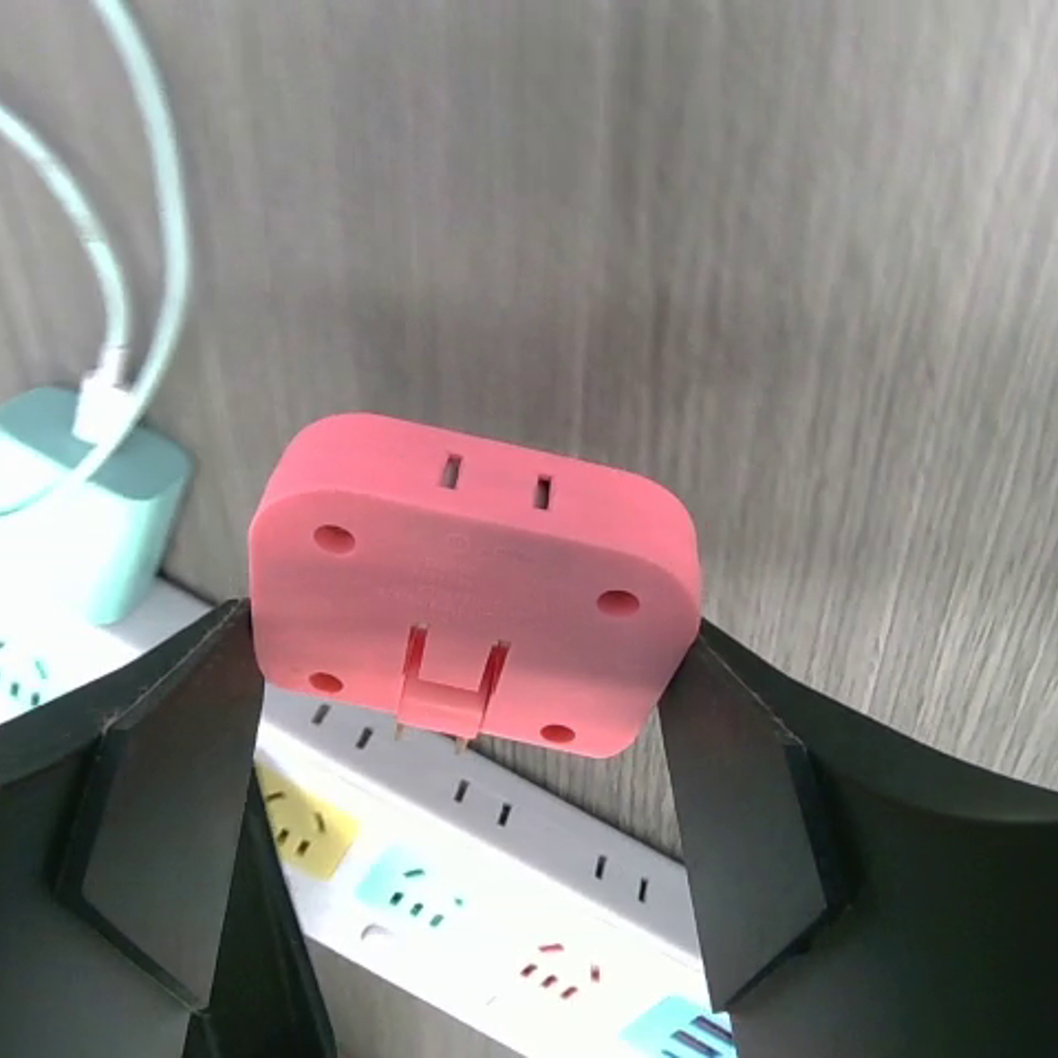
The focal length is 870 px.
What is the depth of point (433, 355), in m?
0.18
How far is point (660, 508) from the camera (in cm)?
12.2
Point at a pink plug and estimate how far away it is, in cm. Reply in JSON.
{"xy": [463, 585], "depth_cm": 12.2}
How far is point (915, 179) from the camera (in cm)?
14.3
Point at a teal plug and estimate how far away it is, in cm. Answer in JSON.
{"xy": [87, 549], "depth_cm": 20.1}
